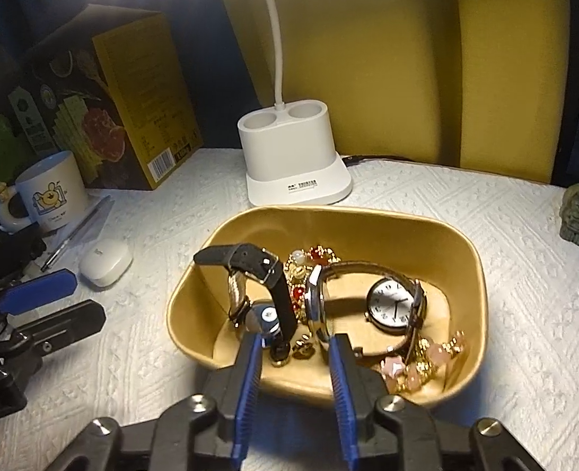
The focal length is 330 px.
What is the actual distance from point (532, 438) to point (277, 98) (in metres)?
0.344

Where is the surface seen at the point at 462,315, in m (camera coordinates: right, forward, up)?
(0.096, 0.159, -0.043)

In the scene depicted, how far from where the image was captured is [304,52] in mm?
293

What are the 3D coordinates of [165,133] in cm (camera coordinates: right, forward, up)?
(-16.2, 39.0, 13.6)

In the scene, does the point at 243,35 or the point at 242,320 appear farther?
the point at 243,35

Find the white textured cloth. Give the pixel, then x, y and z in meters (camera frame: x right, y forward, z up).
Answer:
[553, 325], at (0.180, 0.161, -0.058)

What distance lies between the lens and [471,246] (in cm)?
16.0

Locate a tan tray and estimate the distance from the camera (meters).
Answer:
[458,240], 0.170 meters

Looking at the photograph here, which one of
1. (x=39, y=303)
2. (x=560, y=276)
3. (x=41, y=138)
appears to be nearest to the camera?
(x=39, y=303)

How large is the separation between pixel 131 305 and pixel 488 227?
315mm

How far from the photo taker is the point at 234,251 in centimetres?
16.4

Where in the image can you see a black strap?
[256,267]

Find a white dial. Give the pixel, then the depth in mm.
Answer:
(391, 307), 194 mm

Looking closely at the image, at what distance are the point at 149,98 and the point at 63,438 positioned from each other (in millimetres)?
370

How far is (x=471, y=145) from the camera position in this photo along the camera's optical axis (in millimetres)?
294

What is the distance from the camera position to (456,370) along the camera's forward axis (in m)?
0.132

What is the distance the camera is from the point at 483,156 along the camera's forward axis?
0.293m

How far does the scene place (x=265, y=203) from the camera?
0.302 m

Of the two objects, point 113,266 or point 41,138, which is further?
point 41,138

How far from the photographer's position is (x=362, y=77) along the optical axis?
0.293m

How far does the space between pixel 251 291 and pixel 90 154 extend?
0.333 meters
